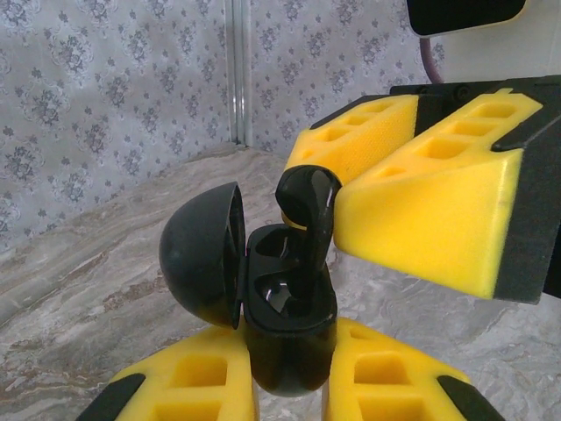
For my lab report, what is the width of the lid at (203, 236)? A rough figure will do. About 2 cm, judging by the image.
